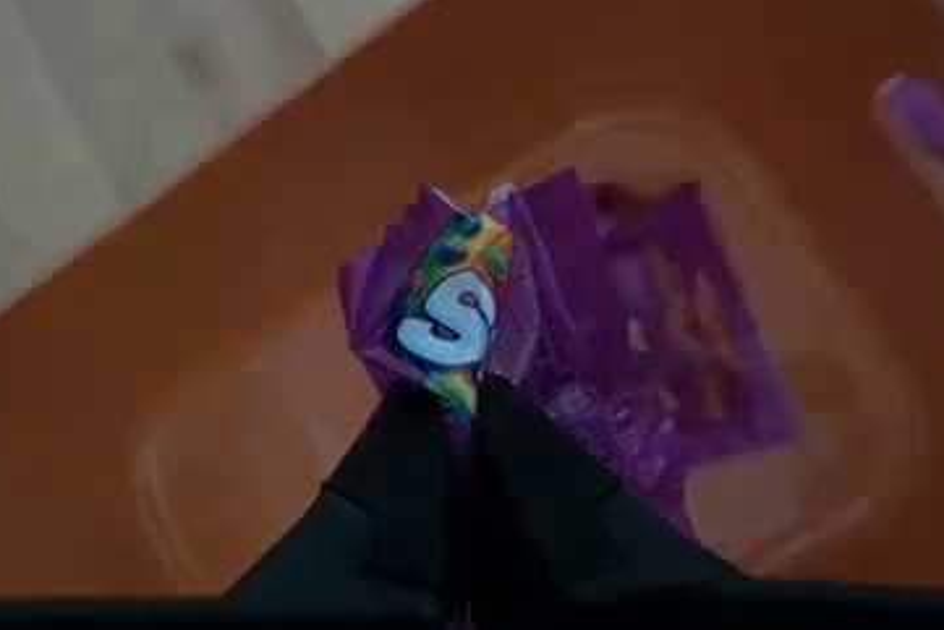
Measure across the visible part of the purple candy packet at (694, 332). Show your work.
Real size ≈ 7.8 cm
Endpoints: (644, 213), (745, 452)
Size in pixels = √((745 - 644)² + (452 - 213)²) = 259 px
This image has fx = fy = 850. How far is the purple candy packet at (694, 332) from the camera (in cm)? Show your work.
Depth = focal length · real size / size in pixels = 850 · 7.8 / 259 = 25.6 cm
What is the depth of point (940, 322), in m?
0.211
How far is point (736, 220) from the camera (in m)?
0.260
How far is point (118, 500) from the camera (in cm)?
29.7
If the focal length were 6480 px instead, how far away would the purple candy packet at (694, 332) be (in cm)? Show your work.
Depth = focal length · real size / size in pixels = 6480 · 7.8 / 259 = 195.2 cm
